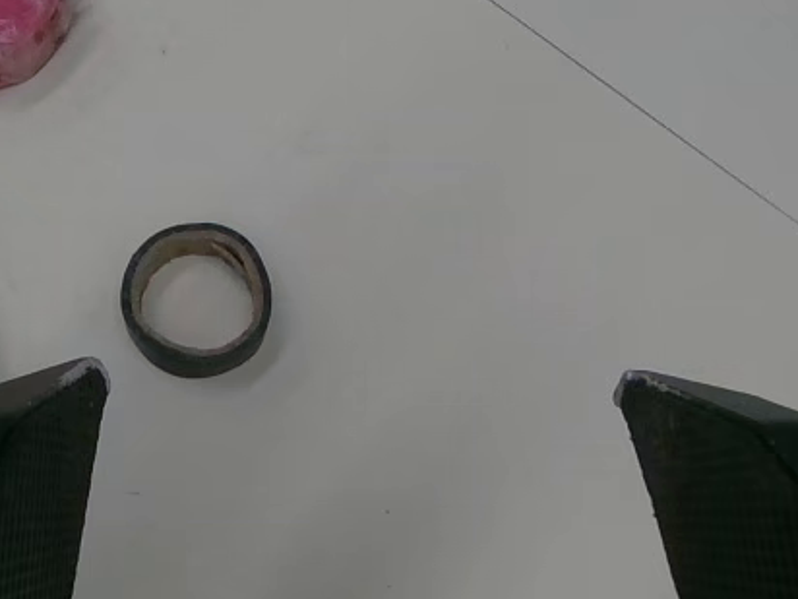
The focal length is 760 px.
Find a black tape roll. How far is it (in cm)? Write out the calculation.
Position in the image: (183, 241)
Opposite edges: (195, 223), (195, 377)
Span in the image = 377 - 223 = 154 px
True span: about 4.4 cm
Distance = focal length * true span / span in the image = 760 * 4.4 / 154 = 21.7 cm
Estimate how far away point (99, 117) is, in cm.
22.9
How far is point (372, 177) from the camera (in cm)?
23.6
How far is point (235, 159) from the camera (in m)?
0.231
